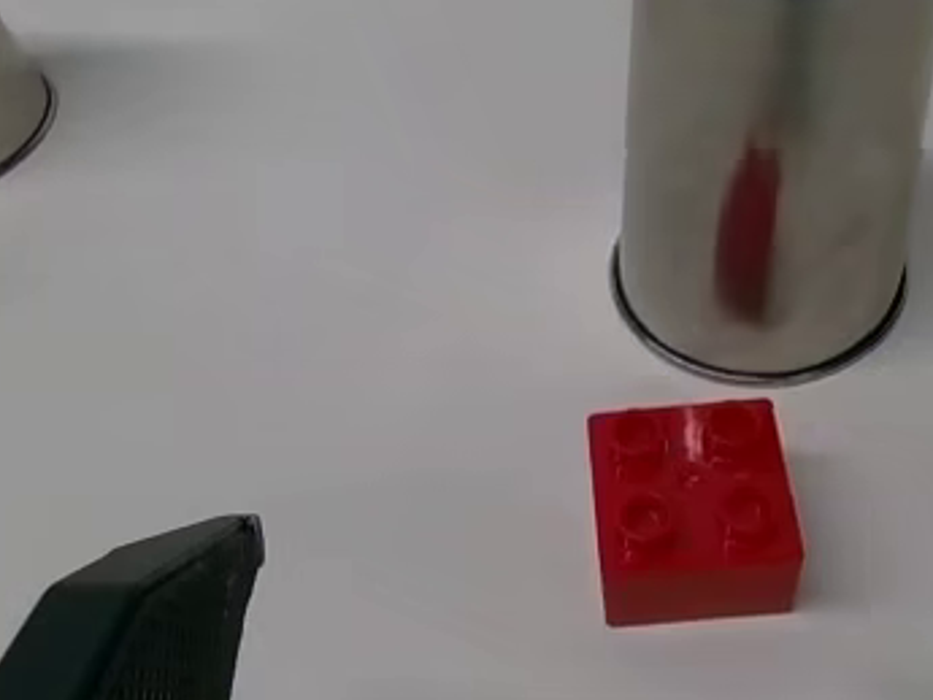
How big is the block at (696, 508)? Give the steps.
Real size ≈ 3.5 cm
Endpoints: (687, 403), (706, 616)
Size in pixels = √((706 - 687)² + (616 - 403)²) = 214 px
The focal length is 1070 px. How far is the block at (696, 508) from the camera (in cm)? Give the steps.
Distance from the camera = focal length × real size / size in pixels = 1070 × 3.5 / 214 = 17.5 cm
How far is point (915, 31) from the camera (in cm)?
16.6
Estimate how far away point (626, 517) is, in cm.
17.1
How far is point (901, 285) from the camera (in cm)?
21.5
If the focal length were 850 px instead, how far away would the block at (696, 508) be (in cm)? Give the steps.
Distance from the camera = focal length × real size / size in pixels = 850 × 3.5 / 214 = 13.9 cm
